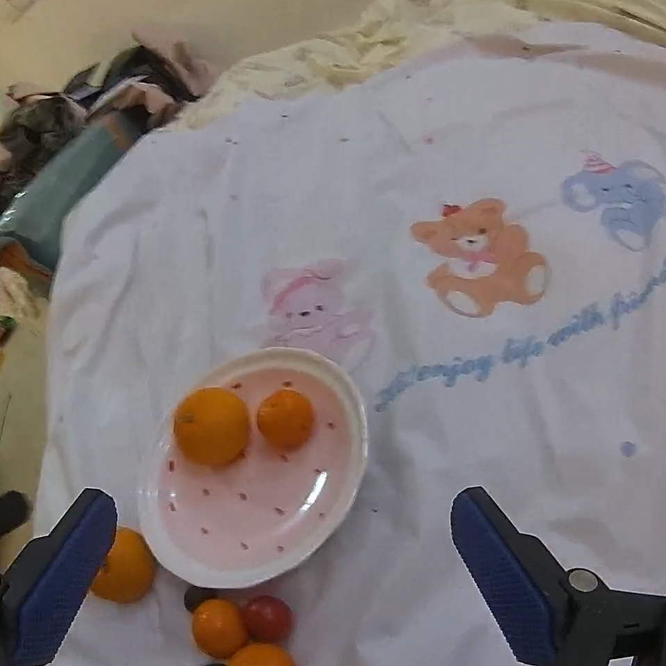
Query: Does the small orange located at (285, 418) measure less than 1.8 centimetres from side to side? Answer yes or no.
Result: No
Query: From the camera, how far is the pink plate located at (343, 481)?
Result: About 27.7 centimetres
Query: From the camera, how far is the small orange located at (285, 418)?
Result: About 30.8 centimetres
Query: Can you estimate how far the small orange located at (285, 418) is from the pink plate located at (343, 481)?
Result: About 6.3 centimetres
